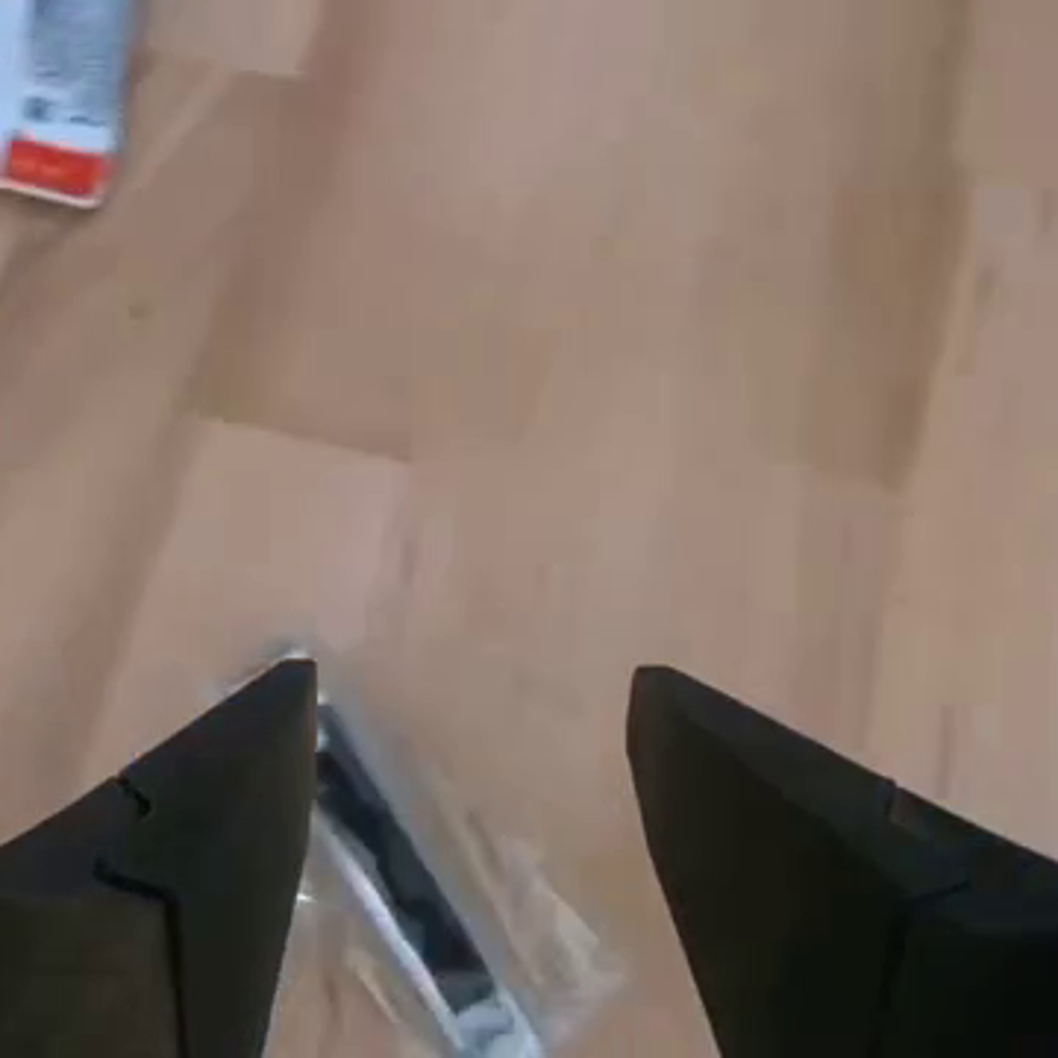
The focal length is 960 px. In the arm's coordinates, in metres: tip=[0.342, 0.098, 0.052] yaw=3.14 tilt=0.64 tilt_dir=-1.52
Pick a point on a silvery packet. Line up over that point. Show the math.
Silvery packet: at (418, 871)
Going straight down, the gripper lands at: (479, 735)
Gap right in the image ≈ -0.010 m
Gap up in the image ≈ -0.023 m
Image right, in the arm's axes = (cos(yaw), sin(yaw)) = (cos(3.14), sin(3.14)) = (-1.000, 0.002)
Image up, in the arm's axes = (-sin(yaw), cos(yaw)) = (-0.002, -1.000)
Move = gap right × image right + gap up × image up = -0.010 × (-1.000, 0.002) + (-0.023) × (-0.002, -1.000) = (0.010, 0.023) m
Target = tip + move = (0.342, 0.098) + (0.010, 0.023) = (0.352, 0.121) m
Length of the move = √(0.010² + 0.023²) = 0.025 m
Lined up already (within 0.02 m)? 0.025 ≥ 0.02, so no
